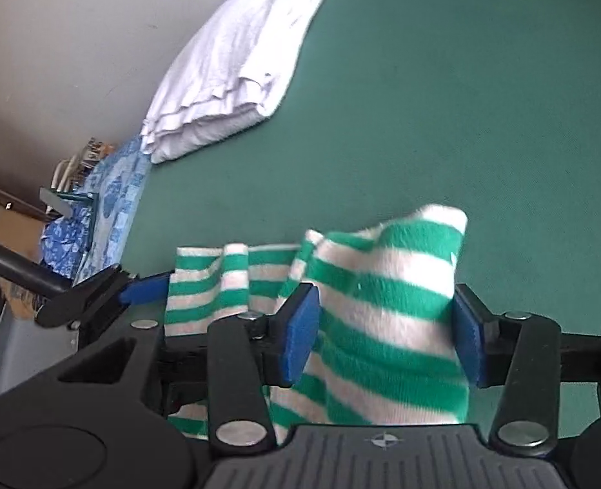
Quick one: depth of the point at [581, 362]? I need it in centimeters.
Estimated at 8.1 centimeters.
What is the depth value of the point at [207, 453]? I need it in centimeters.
The camera is 6.0 centimeters from the point at [207, 453].
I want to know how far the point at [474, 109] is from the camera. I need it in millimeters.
Depth: 196 millimeters.
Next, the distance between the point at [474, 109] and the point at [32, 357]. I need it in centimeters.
They're about 29.8 centimeters apart.
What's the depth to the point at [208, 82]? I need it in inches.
I'd estimate 15.8 inches.
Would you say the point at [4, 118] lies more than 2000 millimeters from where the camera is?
no
